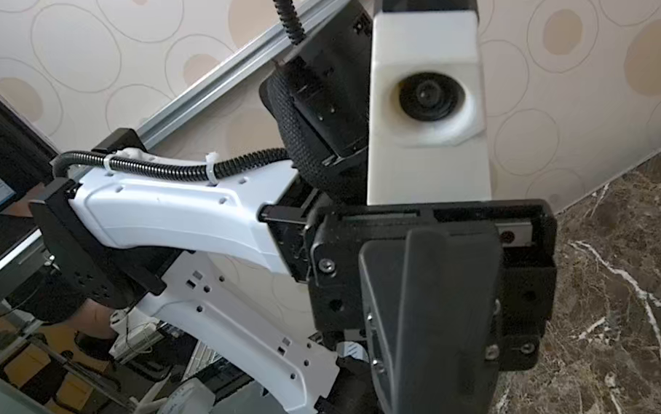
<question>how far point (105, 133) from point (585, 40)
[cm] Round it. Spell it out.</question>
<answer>sixty-nine centimetres</answer>
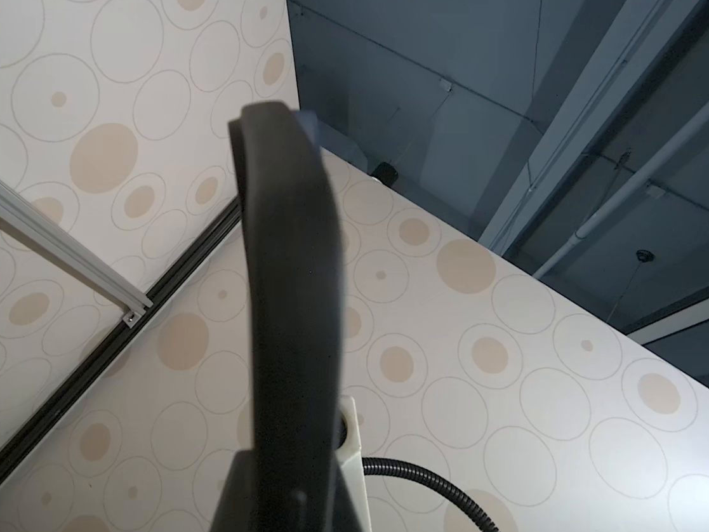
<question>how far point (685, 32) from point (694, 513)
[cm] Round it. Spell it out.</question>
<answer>two hundred thirty centimetres</answer>
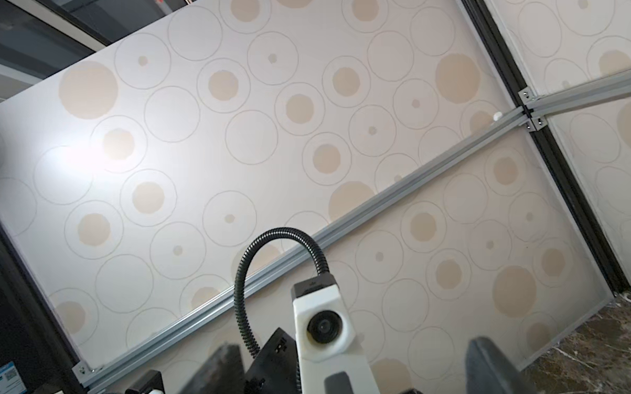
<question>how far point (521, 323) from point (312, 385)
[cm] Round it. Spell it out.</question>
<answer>seventy-three centimetres</answer>
